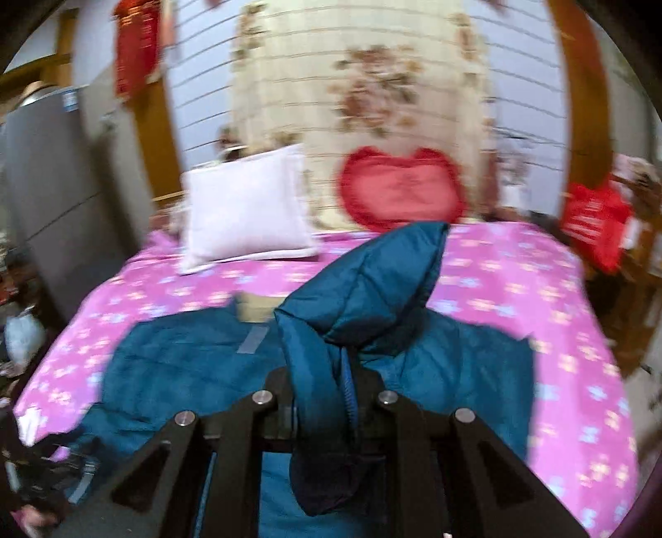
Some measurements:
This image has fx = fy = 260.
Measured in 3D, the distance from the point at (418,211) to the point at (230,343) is 63.9 cm.
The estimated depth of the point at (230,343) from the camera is 40.1 cm.
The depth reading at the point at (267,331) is 41.2 cm.
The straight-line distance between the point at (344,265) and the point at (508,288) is 53.5 cm.
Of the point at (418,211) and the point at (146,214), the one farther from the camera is the point at (146,214).
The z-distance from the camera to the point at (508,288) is 45.1 cm.
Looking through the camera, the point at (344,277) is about 10.6 cm away.
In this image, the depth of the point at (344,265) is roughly 11.0 cm.
